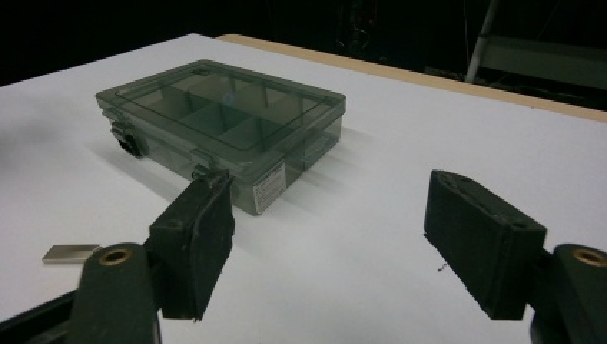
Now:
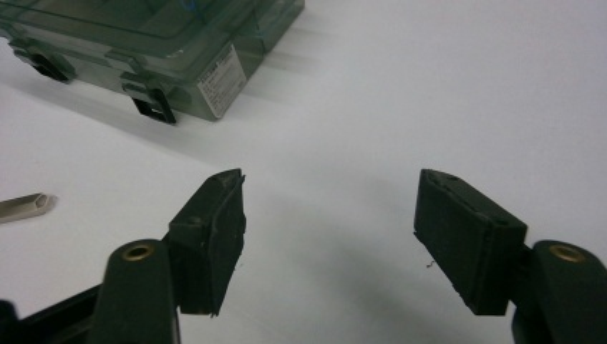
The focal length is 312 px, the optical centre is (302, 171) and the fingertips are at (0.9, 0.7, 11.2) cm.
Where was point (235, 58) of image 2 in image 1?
[283, 171]
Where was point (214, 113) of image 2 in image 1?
[256, 210]
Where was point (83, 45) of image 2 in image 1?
[175, 139]
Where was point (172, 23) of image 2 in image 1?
[245, 139]
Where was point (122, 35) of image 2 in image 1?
[205, 138]
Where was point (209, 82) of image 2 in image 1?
[261, 186]
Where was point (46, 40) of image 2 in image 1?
[142, 128]
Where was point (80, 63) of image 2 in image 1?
[161, 149]
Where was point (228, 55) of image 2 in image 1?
[279, 168]
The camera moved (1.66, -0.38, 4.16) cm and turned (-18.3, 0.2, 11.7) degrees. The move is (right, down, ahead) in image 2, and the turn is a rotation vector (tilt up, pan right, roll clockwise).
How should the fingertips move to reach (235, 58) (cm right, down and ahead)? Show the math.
In image 1: (283, 171)
Lens distortion: small
Without the rotation = (283, 171) rotated by (18.3, -0.2, -11.7) degrees = (271, 73)
Parallax in x = 271 − 235 = 36 px
Pixels from centre = 271 − 302 = -31 px
Depth = (focal length × move right − pixels from centre × move ahead) / parallax = (312 × 1.66 − (-31) × 4.16) / 36 = (517.92 − (-128.96)) / 36 = 646.88 / 36 = 18.0 cm
Right of the camera = (x − centre x) × depth / focal length = (235 − 302) × 18.0 / 312 = -3.9 cm
Down from the camera = (y − centre y) × depth / focal length = (58 − 171) × 18.0 / 312 = -6.5 cm
From the fingertips = (right, down, depth) − fingertips = (-3.9, -6.5, 18.0) − (0.9, 0.7, 11.2) = (-4.8, -7.2, 6.8) cm
Would the fingertips close on that exact spot? no
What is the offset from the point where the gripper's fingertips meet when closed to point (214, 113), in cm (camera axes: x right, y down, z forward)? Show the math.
In image 1: (256, 210)
Lens distortion: small
Without the rotation = (256, 210) rotated by (18.3, -0.2, -11.7) degrees = (253, 119)
Parallax in x = 253 − 214 = 39 px
Pixels from centre = 253 − 302 = -49 px
Depth = (focal length × move right − pixels from centre × move ahead) / parallax = (312 × 1.66 − (-49) × 4.16) / 39 = (517.92 − (-203.84)) / 39 = 721.76 / 39 = 18.5 cm
Right of the camera = (x − centre x) × depth / focal length = (214 − 302) × 18.5 / 312 = -5.2 cm
Down from the camera = (y − centre y) × depth / focal length = (113 − 171) × 18.5 / 312 = -3.4 cm
From the fingertips = (right, down, depth) − fingertips = (-5.2, -3.4, 18.5) − (0.9, 0.7, 11.2) = (-6.1, -4.1, 7.3) cm
Would the fingertips close on that exact spot? no
